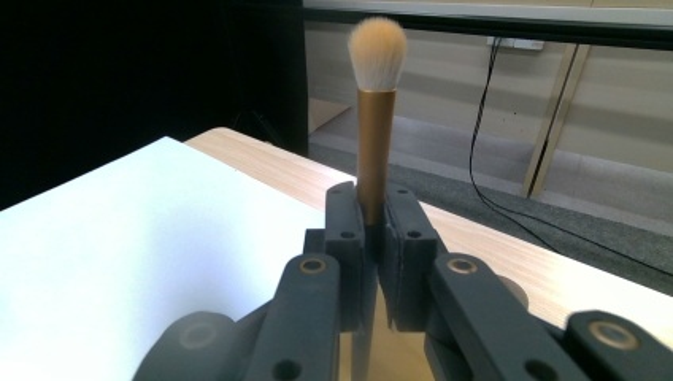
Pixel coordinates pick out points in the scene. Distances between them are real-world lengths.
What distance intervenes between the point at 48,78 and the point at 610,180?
1.922 metres

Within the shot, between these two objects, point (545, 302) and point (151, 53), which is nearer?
point (545, 302)

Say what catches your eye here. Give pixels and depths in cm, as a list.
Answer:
- tan tuft (378, 53): 7.3 cm

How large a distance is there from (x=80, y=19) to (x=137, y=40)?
16.5 centimetres

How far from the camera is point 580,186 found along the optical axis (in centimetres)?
135.5

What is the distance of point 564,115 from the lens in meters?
1.166

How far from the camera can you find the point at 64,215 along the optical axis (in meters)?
0.426

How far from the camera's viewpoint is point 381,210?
9.6cm

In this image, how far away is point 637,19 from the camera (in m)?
0.716

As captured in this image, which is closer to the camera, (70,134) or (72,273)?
(72,273)

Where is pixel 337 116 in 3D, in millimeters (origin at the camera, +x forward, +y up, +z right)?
(2140, 452, 8)

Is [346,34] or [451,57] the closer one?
[451,57]

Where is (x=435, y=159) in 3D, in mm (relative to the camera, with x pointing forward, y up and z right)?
(1606, 140, 464)

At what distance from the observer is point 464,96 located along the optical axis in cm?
131.5

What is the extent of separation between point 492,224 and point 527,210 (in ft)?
0.591

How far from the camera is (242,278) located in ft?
1.073

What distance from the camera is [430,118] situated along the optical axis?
145.2 cm

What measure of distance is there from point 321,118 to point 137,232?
1.669 meters
